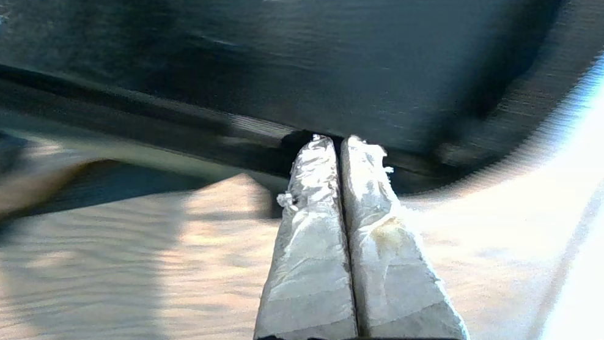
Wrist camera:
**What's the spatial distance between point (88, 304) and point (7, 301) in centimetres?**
roughly 5.3 centimeters

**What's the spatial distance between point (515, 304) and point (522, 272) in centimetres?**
roughly 7.5 centimeters

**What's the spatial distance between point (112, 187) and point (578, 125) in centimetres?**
roughly 41.3 centimeters

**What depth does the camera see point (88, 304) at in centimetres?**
roughly 30.4 centimeters

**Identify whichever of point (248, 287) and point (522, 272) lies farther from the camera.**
point (522, 272)

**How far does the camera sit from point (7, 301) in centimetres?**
roughly 28.0 centimeters

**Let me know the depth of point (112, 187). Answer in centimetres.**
roughly 25.3 centimeters

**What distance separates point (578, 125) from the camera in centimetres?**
roughly 37.8 centimeters

